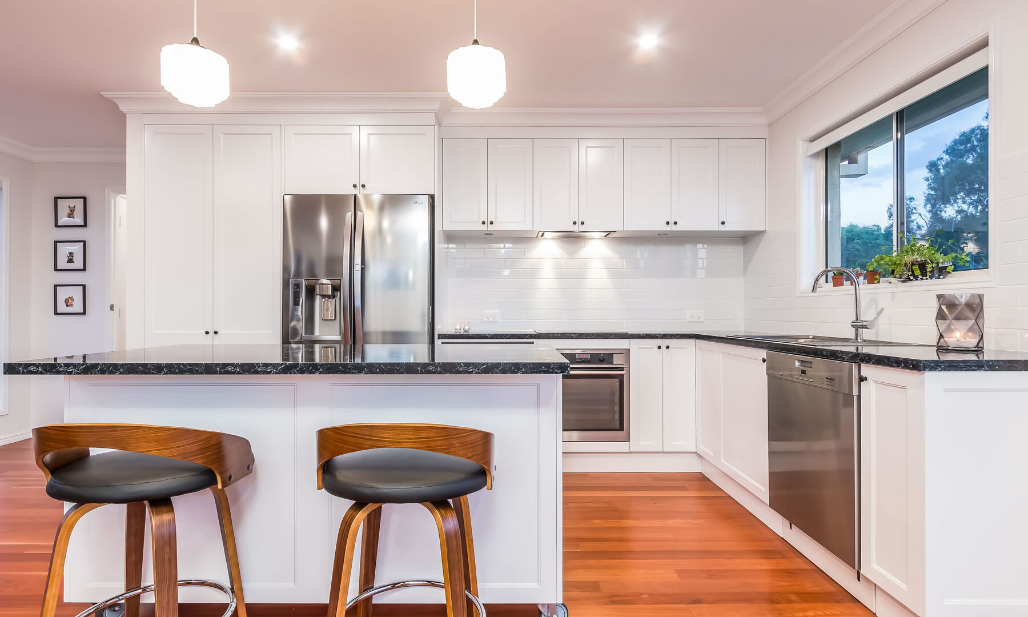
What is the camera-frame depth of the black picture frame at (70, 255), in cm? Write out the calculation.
Edge pixels: (54, 255), (86, 255)
Real size across the line of sight ≈ 28.4 cm
Size in pixels = 86 - 54 = 32 px
Focal length ≈ 520 px
Depth = focal length * real size / size in pixels = 520 * 28.4 / 32 = 461.5 cm
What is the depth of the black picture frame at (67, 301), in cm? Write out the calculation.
Edge pixels: (54, 299), (85, 299)
Real size across the line of sight ≈ 28.0 cm
Size in pixels = 85 - 54 = 31 px
Depth = focal length * real size / size in pixels = 520 * 28.0 / 31 = 469.7 cm
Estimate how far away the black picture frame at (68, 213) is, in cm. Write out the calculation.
Edge pixels: (54, 211), (86, 211)
Real size across the line of sight ≈ 28.5 cm
Size in pixels = 86 - 54 = 32 px
Depth = focal length * real size / size in pixels = 520 * 28.5 / 32 = 463.1 cm
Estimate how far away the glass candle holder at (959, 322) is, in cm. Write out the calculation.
Edge pixels: (960, 293), (960, 351)
Real size across the line of sight ≈ 22.0 cm
Size in pixels = 351 - 293 = 58 px
Depth = focal length * real size / size in pixels = 520 * 22.0 / 58 = 197.2 cm
